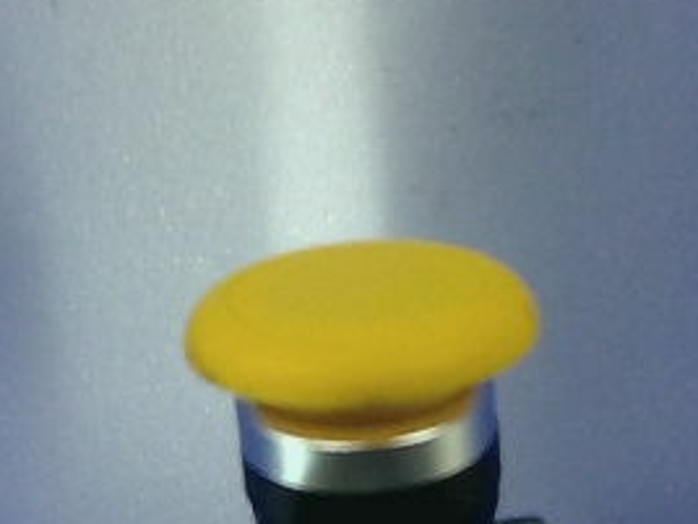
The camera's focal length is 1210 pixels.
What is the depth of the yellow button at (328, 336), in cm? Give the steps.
Physical size ≈ 4.2 cm
Edge pixels: (186, 349), (539, 319)
Size in the image = √((539 − 186)² + (349 − 319)²) = 354 px
Depth = focal length × physical size ÷ size in the image = 1210 × 4.2 ÷ 354 = 14.4 cm
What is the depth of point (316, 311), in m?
0.142
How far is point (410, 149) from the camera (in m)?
0.240
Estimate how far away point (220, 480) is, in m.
0.247
